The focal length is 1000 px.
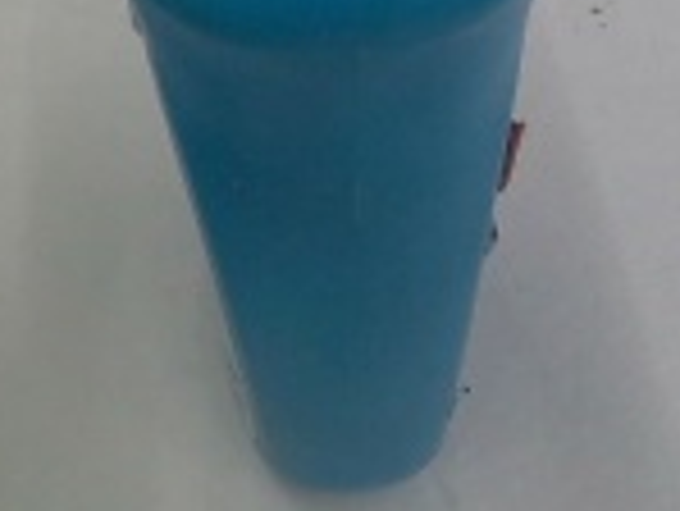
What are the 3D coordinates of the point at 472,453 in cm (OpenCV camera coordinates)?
(2.8, 4.2, 22.3)

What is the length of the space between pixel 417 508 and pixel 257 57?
0.151 m

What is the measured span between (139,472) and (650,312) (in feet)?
0.399

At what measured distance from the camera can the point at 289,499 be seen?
0.219m

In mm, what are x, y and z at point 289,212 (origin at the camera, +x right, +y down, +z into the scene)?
(-6, -5, 111)

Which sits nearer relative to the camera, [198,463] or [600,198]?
[198,463]

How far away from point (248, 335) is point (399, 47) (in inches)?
2.83

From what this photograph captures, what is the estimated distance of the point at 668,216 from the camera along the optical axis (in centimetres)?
24.8

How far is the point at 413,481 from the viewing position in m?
0.220

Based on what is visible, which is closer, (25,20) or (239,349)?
(239,349)

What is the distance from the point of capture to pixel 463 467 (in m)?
0.222

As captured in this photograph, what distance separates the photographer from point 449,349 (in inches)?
6.28

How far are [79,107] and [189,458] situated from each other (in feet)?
0.334

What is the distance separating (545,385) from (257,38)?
16.2cm

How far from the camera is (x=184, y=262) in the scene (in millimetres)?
244

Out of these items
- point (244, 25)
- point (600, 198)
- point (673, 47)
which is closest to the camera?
point (244, 25)

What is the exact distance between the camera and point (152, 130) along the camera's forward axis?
0.857 ft

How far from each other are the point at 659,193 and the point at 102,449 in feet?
0.482

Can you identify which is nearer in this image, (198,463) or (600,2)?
(198,463)

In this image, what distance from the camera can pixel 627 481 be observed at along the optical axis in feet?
0.723

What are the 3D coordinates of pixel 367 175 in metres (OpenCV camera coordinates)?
(0.003, -0.009, 0.105)

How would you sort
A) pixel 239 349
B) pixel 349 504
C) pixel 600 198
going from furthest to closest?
pixel 600 198, pixel 349 504, pixel 239 349

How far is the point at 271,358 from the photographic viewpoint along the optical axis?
151 millimetres
